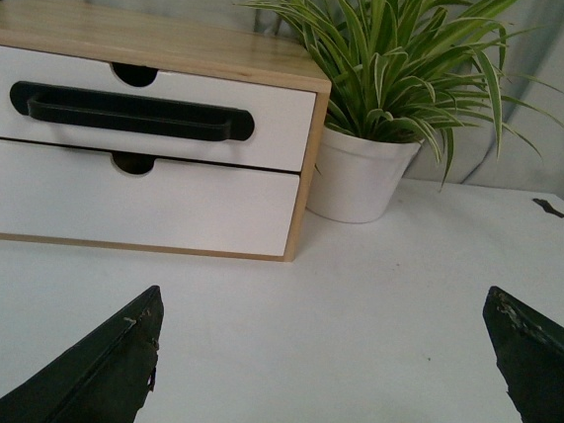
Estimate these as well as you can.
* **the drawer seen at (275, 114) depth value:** 14.2 inches
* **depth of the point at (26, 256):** 15.4 inches
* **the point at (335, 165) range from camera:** 19.9 inches
